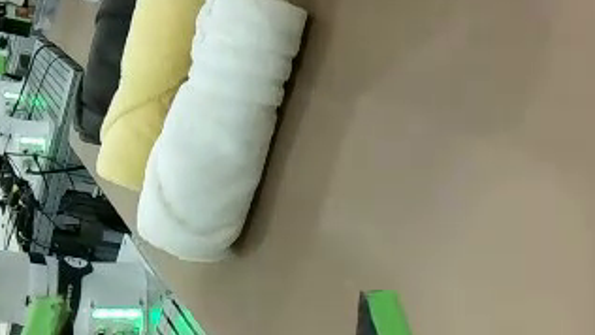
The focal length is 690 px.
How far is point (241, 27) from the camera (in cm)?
48.1
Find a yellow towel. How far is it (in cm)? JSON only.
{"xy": [155, 64], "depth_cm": 64.9}
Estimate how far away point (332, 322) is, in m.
0.413
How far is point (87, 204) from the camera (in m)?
2.270
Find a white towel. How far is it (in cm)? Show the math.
Location: (213, 143)
Opposite edges: (172, 107), (270, 141)
Size in the image = sqrt((270 - 172)^2 + (141 - 107)^2) = 104 px
Real size ≈ 7.7 cm
Distance = focal length * real size / size in the image = 690 * 7.7 / 104 = 51.1 cm
